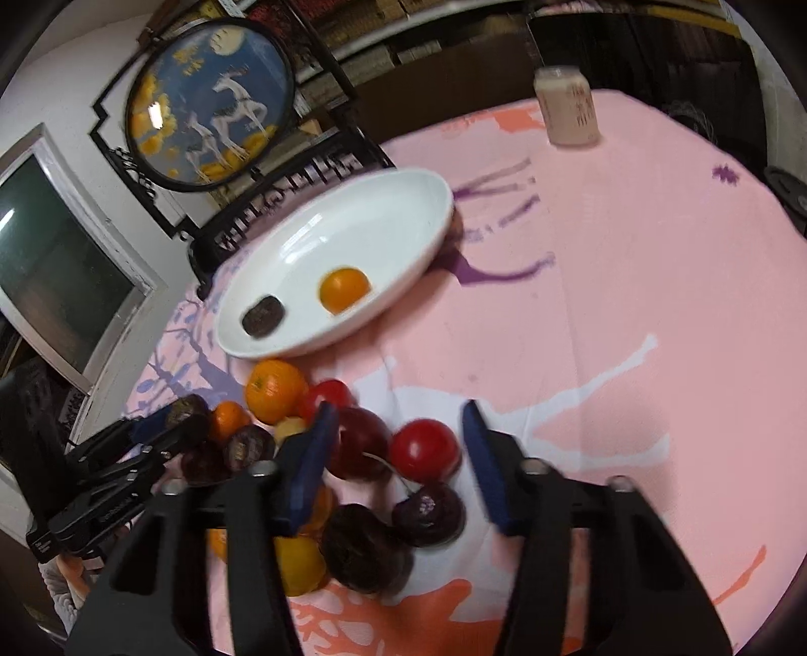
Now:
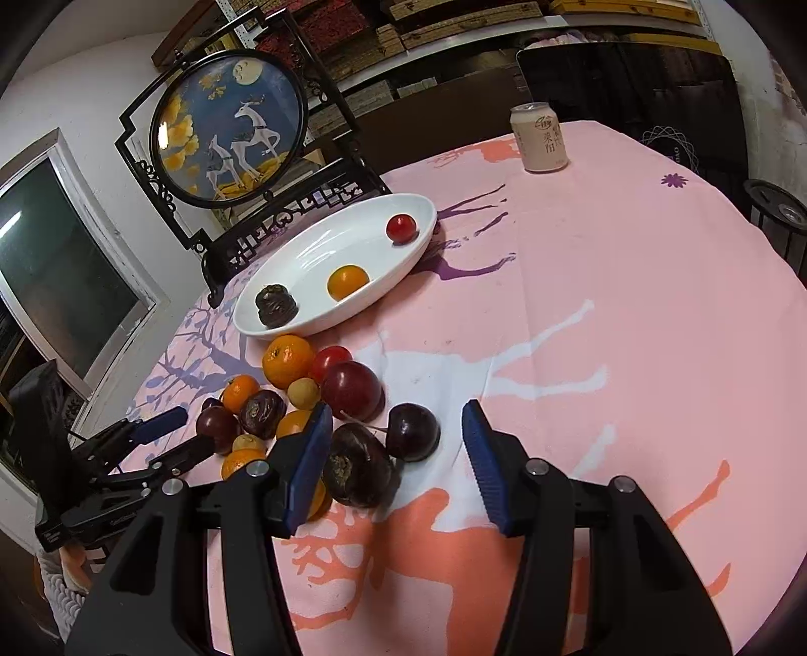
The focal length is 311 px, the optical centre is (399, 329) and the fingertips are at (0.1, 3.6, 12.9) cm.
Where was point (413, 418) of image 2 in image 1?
[430, 507]
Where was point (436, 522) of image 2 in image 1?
[457, 611]
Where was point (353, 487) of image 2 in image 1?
[357, 572]
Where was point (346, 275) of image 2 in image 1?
[341, 282]
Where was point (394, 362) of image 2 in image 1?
[404, 403]
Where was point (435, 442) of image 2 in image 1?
[457, 531]
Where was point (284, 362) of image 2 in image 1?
[268, 397]
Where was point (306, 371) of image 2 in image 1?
[296, 407]
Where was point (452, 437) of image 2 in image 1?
[475, 522]
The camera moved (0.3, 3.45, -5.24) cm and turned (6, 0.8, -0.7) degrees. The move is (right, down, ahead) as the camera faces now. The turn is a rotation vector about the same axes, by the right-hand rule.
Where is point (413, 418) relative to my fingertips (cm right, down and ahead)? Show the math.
Same point in image 1: (430, 507)
Lens distortion: too large to triangulate
Depth: about 15.0 cm
Right of the camera = (x - centre x) * depth / focal length = (413 - 399) * 15.0 / 311 = 0.7 cm
Down from the camera = (y - centre y) * depth / focal length = (418 - 329) * 15.0 / 311 = 4.3 cm
From the fingertips = (right, down, depth) - fingertips = (0.7, 4.3, 15.0) - (0.1, 3.6, 12.9) = (0.6, 0.7, 2.1) cm
Between the fingers? no
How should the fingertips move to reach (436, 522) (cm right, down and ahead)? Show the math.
Same point in image 1: (457, 611)
Lens distortion: too large to triangulate
Depth: about 12.7 cm
Right of the camera: about 1.8 cm
Down from the camera: about 9.2 cm
From the fingertips = (right, down, depth) - fingertips = (1.8, 9.2, 12.7) - (0.1, 3.6, 12.9) = (1.7, 5.6, -0.2) cm
Between the fingers? no
